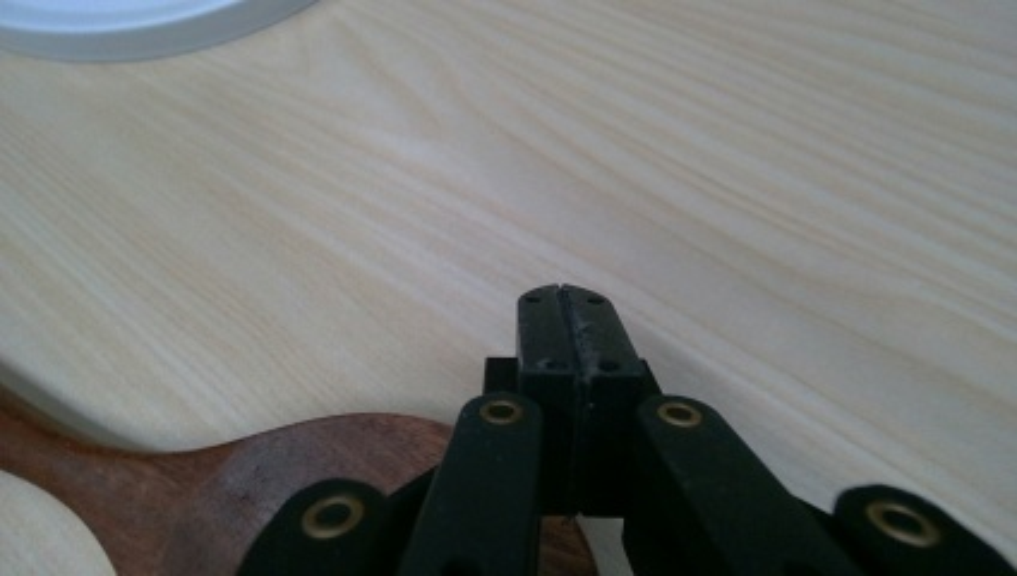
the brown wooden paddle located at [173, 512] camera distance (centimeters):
12.2
